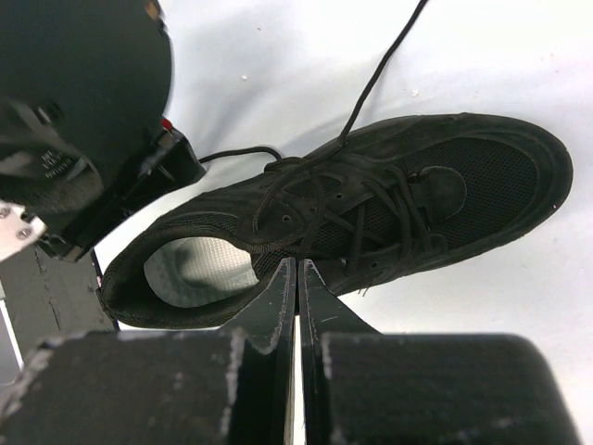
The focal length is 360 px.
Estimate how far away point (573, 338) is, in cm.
24.1
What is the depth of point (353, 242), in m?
0.18
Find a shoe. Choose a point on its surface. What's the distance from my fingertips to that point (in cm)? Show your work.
Where the fingertips would meet: pixel (297, 266), depth ≈ 14.9 cm
Shoe: pixel (419, 194), depth ≈ 18.9 cm
Forward = object depth - fingertip depth = 18.9 - 14.9 = 4.0 cm
Right of the fingertips ≈ 6.3 cm
Down from the fingertips ≈ -3.3 cm
Distance = √(forward² + right² + down²) = √(4.0² + 6.3² + (-3.3)²) = 8.2 cm
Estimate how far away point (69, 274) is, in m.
0.34
